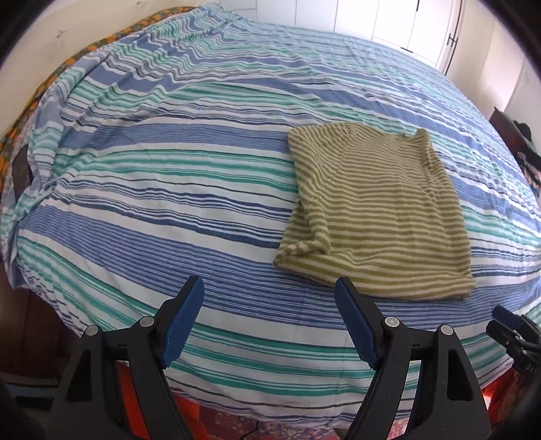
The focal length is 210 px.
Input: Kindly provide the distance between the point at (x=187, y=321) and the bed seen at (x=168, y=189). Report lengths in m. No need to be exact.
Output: 0.19 metres.
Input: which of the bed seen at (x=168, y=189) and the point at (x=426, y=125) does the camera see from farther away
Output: The point at (x=426, y=125).
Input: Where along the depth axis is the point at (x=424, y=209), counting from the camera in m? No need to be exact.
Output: 0.20 metres.
